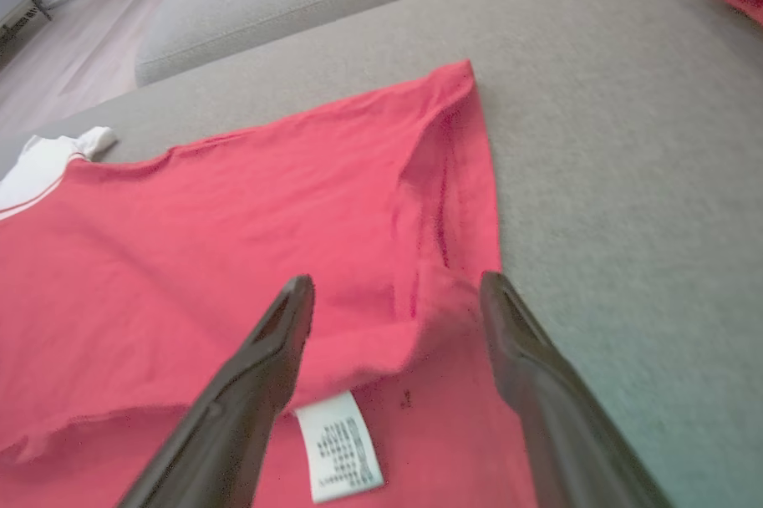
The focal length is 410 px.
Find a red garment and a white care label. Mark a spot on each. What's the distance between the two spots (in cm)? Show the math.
Red garment: pixel (105, 290), depth ~ 22.3 cm
White care label: pixel (343, 465), depth ~ 13.9 cm
Offset across the image ~ 14.9 cm
Depth offset = 22.3 - 13.9 = 8.4 cm
Straight-line distance = sqrt(offset across the image**2 + depth offset**2) = sqrt(14.9**2 + 8.4**2) = 17.1 cm
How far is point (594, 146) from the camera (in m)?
0.186
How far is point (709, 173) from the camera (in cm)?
16.4
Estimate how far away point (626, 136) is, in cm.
18.4
